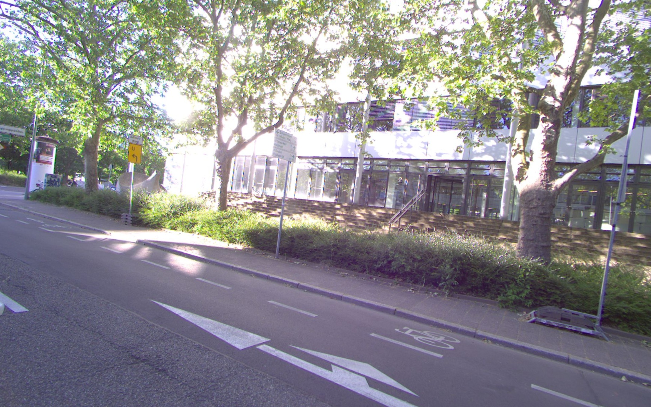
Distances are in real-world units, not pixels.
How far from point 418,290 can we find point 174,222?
370 inches

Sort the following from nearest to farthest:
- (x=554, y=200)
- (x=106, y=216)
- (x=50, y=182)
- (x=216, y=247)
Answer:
(x=554, y=200)
(x=216, y=247)
(x=106, y=216)
(x=50, y=182)

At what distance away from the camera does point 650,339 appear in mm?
5846

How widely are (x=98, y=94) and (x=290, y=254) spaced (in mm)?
11781

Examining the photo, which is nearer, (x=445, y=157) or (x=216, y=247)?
(x=216, y=247)

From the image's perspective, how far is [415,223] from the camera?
1590cm

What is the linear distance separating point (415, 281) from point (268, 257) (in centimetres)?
432

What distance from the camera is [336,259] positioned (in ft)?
31.0

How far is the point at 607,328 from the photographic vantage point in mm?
6181

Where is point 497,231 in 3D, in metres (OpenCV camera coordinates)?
(7.12, 1.13, 14.29)

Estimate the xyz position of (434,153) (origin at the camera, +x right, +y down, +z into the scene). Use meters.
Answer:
(6.62, -2.90, 21.08)

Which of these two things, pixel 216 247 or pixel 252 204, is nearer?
pixel 216 247

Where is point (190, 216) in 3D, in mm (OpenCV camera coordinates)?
(-5089, 467, 13307)

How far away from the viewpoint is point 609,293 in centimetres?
645

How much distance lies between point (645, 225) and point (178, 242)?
2302 cm

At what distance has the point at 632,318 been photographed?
19.9 ft

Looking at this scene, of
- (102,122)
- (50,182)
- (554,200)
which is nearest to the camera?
(554,200)

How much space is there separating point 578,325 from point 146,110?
22157mm

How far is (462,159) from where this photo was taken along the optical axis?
66.2ft

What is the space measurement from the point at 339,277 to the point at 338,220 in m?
8.84

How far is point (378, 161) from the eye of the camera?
2837 cm

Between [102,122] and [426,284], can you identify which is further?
[102,122]

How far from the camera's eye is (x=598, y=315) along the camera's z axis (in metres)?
6.35
